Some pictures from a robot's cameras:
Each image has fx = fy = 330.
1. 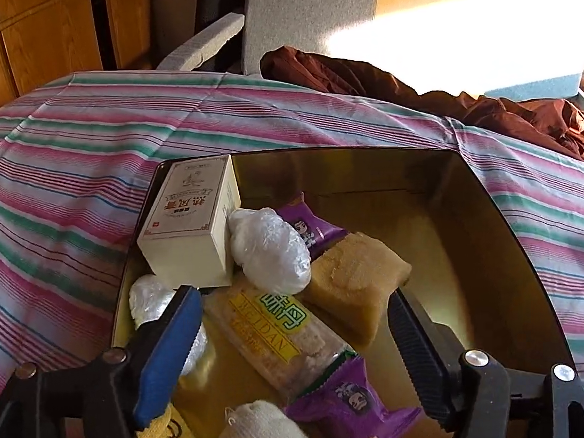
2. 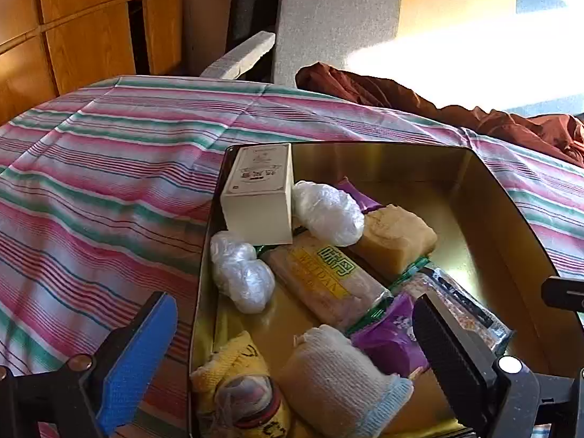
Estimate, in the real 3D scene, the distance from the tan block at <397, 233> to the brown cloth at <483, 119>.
about 37.1 cm

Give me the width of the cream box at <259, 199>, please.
about 5.4 cm

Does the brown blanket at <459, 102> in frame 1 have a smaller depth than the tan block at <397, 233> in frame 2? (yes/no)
no

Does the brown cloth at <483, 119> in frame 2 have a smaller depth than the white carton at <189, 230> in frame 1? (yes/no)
no

